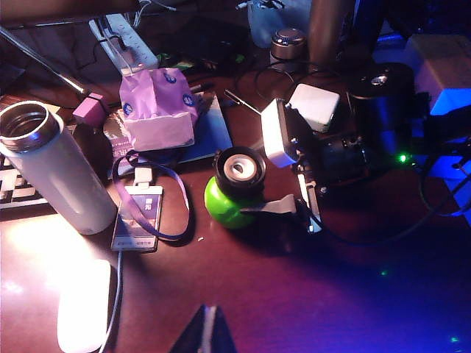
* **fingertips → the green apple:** 33.3 centimeters
